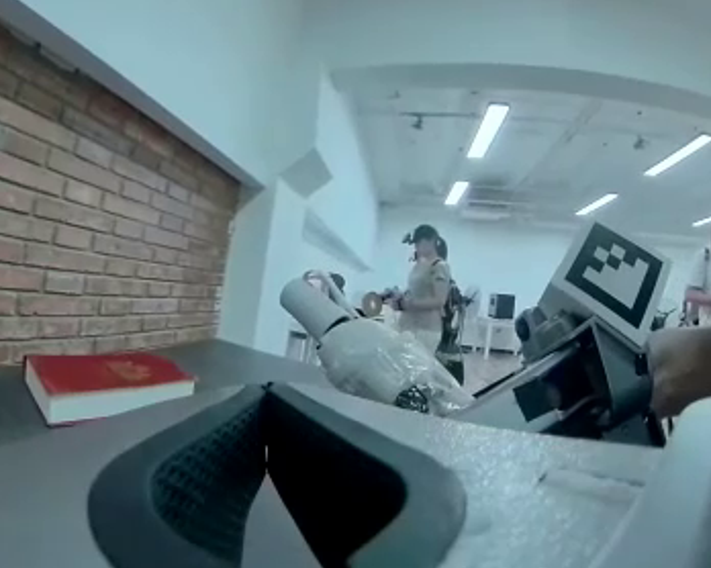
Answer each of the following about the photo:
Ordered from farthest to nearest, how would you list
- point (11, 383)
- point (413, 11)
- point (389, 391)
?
point (413, 11)
point (11, 383)
point (389, 391)

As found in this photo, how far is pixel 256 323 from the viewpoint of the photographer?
1324 mm

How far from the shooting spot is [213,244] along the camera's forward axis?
3.953ft

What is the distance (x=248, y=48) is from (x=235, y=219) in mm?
780

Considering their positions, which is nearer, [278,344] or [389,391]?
[389,391]

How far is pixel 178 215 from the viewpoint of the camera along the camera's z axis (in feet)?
3.143

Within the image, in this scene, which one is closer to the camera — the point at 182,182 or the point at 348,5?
the point at 182,182

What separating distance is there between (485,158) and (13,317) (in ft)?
17.790

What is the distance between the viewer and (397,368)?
212 mm

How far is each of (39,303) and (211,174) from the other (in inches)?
32.47

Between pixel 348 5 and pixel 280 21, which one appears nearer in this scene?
pixel 280 21

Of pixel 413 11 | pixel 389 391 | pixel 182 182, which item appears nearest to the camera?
pixel 389 391

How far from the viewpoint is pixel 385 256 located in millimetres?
5890

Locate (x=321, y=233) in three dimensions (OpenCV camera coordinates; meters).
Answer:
(-0.288, -0.438, 2.698)

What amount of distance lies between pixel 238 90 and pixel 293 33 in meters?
0.795

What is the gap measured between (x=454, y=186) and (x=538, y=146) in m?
1.438

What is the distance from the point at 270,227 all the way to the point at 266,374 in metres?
0.727

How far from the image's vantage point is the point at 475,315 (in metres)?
5.928

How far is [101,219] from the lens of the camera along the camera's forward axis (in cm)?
63.6

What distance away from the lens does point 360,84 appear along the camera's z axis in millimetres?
1560

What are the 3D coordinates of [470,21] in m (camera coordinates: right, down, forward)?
(0.707, -1.332, 1.308)

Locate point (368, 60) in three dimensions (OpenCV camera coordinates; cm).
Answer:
(12.8, -114.8, 137.9)

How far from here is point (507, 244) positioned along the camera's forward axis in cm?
591.8
